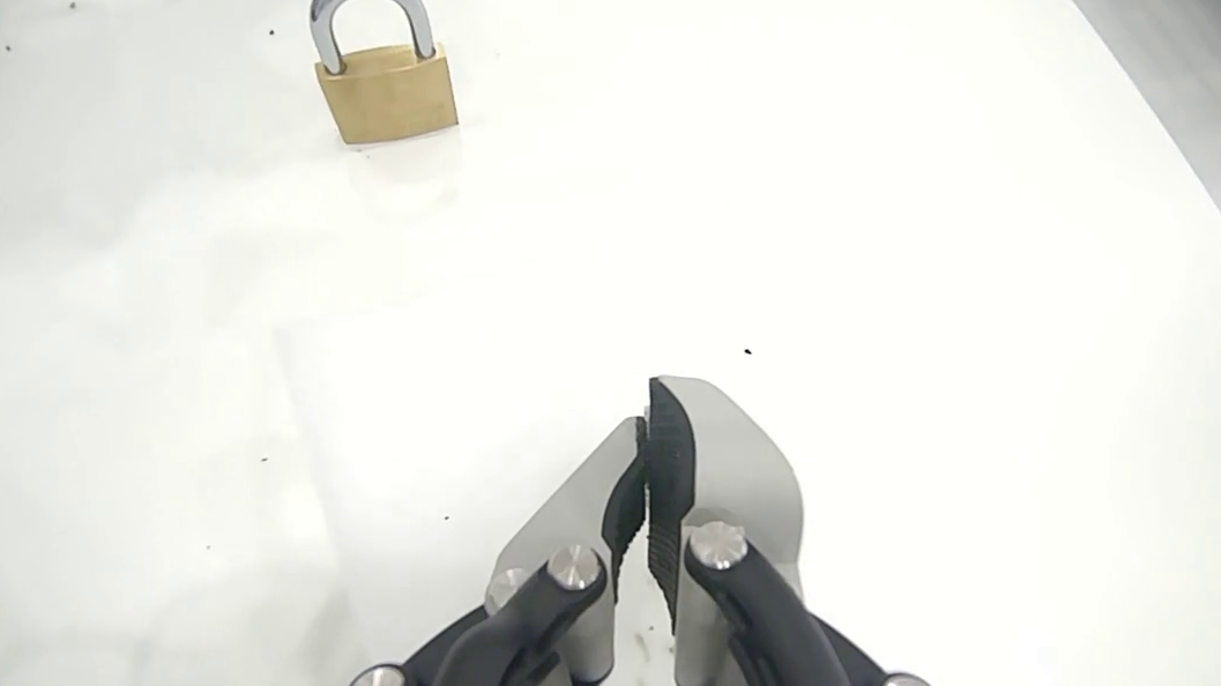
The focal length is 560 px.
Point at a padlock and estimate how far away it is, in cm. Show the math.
Pixel: (385, 94)
Opposite edges: (316, 69), (432, 40)
Apparent size = √((432 − 316)² + (69 − 40)²) = 120 px
True size ≈ 4.2 cm
Distance from the camera = focal length × true size ÷ apparent size = 560 × 4.2 ÷ 120 = 19.6 cm
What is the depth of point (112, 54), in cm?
20.9
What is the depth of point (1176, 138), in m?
1.58
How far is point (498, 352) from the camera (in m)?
0.20
